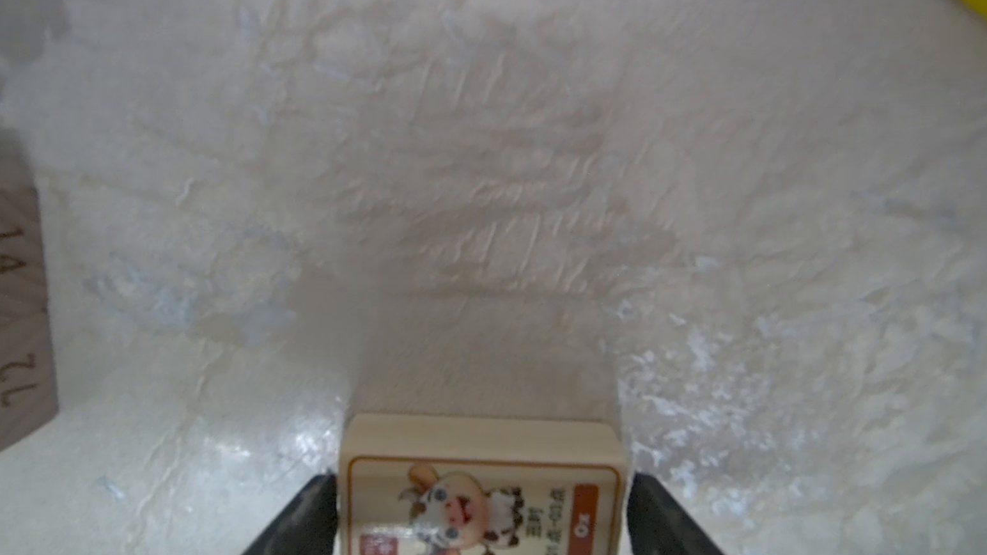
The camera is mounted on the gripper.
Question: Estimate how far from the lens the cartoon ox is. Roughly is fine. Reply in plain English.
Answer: Relative to the camera, the cartoon ox sits at a depth of 4 in.

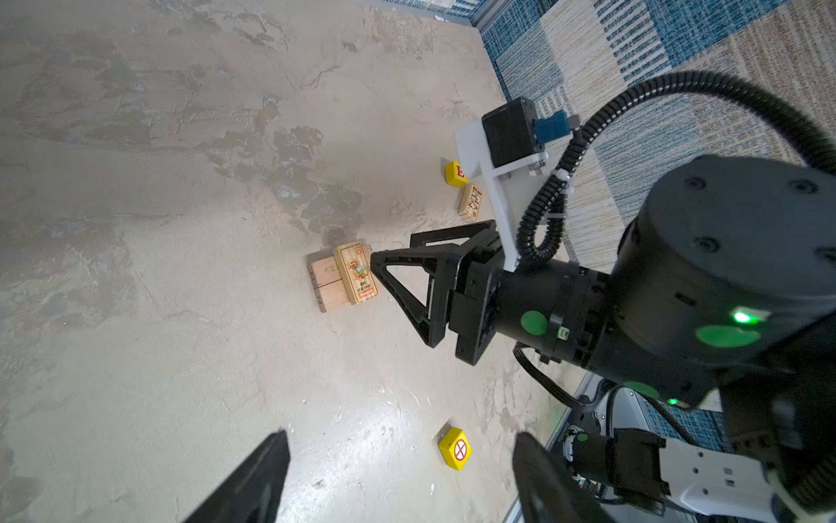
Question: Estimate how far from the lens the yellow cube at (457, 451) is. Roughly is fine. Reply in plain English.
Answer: Relative to the camera, the yellow cube at (457, 451) sits at a depth of 14 in.

